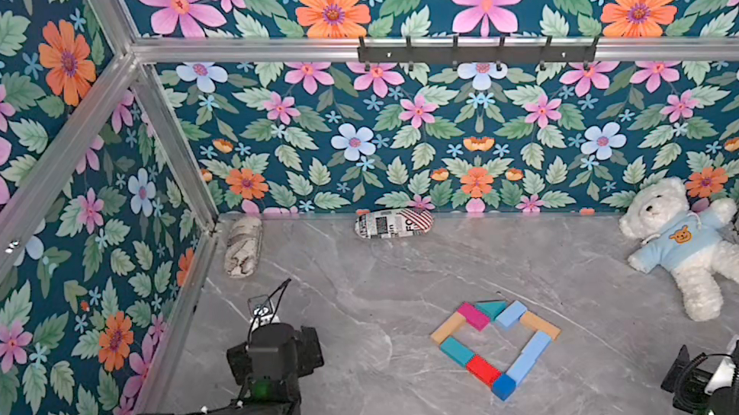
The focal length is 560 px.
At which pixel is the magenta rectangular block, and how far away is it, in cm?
(474, 317), 105.0 cm
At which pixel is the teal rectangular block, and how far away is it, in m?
(453, 346), 1.017 m
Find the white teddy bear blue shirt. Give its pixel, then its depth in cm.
(680, 236), 107.2 cm
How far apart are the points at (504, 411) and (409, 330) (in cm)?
23.1
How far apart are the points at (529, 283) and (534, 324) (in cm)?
10.5
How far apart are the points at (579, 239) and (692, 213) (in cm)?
22.6
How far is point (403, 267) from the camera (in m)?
1.14
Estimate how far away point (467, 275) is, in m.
1.12
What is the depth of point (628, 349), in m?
1.01
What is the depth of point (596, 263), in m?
1.15
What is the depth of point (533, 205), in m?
1.25
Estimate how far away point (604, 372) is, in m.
0.99
